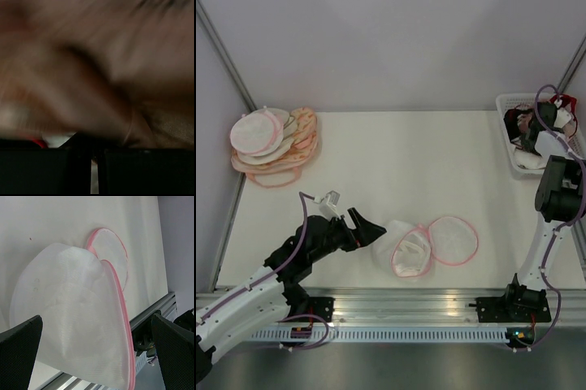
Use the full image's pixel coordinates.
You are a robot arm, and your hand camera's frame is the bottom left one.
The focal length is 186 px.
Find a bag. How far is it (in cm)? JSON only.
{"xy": [71, 322], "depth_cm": 20.0}
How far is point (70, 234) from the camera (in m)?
0.317
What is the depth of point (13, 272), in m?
0.237
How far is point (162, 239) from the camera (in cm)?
73.4
